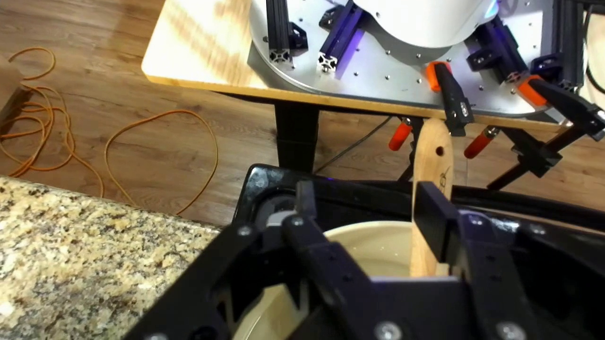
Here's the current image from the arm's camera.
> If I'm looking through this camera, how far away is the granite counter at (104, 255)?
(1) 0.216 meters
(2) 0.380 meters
(2)
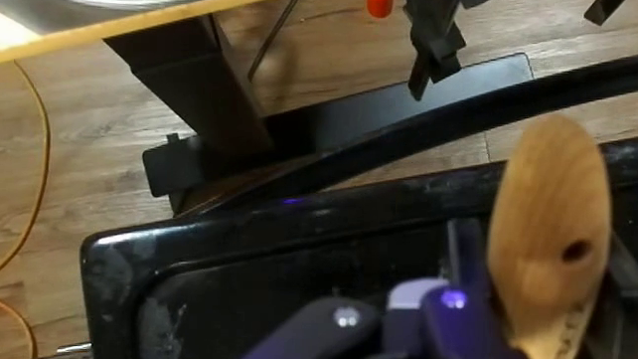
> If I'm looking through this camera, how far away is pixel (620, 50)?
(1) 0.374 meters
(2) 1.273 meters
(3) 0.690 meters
(2)
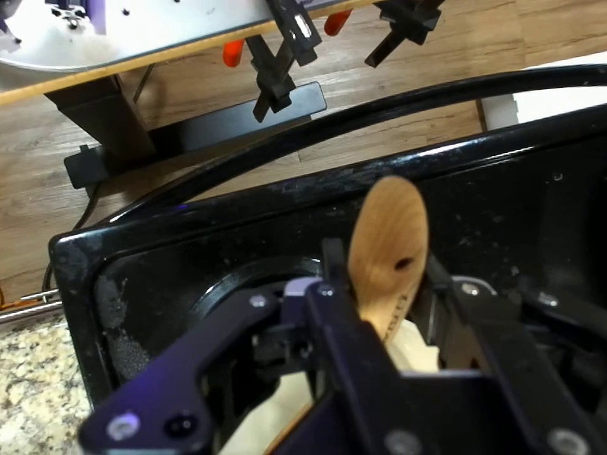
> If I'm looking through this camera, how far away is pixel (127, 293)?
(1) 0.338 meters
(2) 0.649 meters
(1)
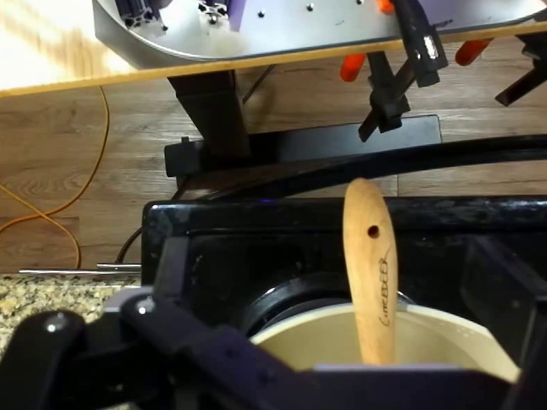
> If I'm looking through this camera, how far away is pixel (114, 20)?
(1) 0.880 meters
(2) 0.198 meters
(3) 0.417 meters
(3)
